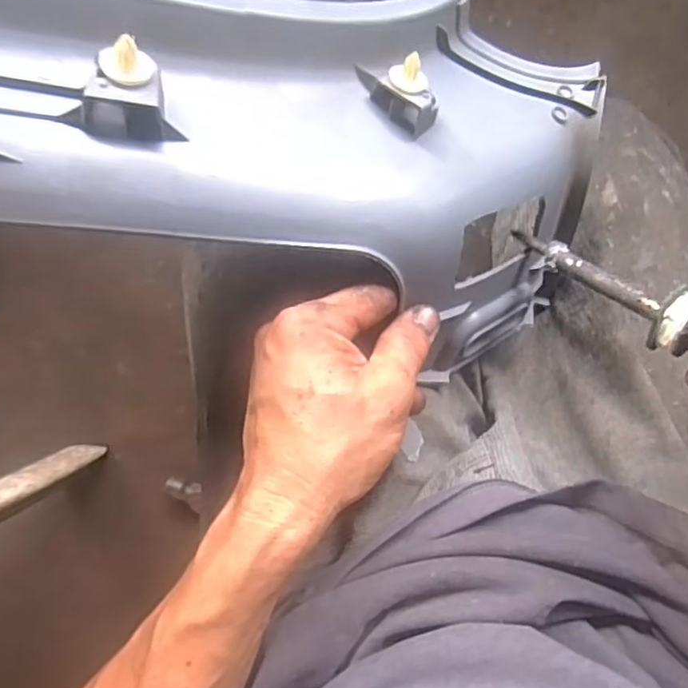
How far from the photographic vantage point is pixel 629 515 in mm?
337

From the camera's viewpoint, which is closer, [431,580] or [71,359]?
[431,580]

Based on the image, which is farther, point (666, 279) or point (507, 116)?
point (666, 279)

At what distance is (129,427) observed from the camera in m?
0.68

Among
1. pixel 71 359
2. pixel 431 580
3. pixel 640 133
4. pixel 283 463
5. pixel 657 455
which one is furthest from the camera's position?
pixel 71 359

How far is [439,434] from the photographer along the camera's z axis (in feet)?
1.24

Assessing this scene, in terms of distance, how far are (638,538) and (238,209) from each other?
26.9 cm

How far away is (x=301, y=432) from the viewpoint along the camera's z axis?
27.6 centimetres

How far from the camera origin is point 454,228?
12.16 inches

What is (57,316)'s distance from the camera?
65.6cm

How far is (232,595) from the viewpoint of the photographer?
10.72 inches

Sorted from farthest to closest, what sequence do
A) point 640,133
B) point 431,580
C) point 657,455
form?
point 640,133
point 657,455
point 431,580

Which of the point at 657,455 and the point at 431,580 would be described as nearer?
the point at 431,580

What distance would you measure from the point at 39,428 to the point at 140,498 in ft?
0.38

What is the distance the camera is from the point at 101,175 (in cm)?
26.6

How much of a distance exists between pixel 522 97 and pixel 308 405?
209 millimetres

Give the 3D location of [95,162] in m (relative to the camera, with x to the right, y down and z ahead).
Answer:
(-0.090, -0.070, 0.265)

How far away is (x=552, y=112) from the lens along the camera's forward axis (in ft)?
1.13

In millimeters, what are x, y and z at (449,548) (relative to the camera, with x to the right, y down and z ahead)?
(56, 102, 325)

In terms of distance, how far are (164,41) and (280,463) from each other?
178mm

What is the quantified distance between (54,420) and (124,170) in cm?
47.7

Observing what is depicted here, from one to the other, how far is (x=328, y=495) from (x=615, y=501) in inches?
6.73

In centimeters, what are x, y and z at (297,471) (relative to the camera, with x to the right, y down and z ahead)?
(-1.6, 5.1, 27.5)
